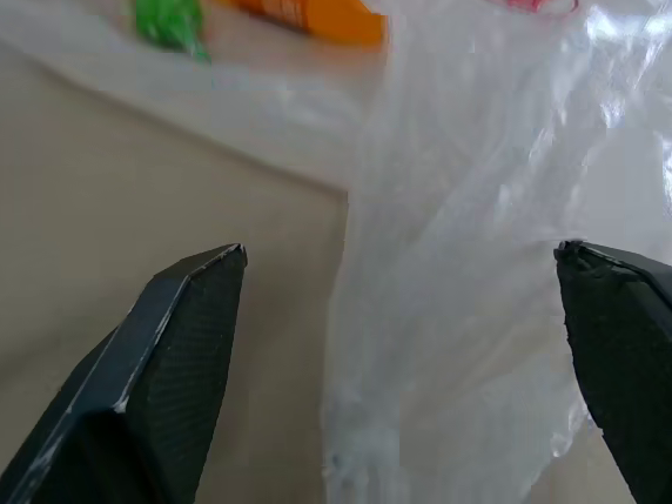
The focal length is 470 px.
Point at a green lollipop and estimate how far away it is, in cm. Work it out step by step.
Location: (167, 5)
Edge pixels: (135, 25), (202, 16)
Apparent span = √((202 - 135)² + (25 - 16)²) = 68 px
Actual span ≈ 2.6 cm
Distance from the camera = focal length × actual span / apparent span = 470 × 2.6 / 68 = 18.0 cm
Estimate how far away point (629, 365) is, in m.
0.072
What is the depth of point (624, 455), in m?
0.070
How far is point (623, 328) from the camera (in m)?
0.074
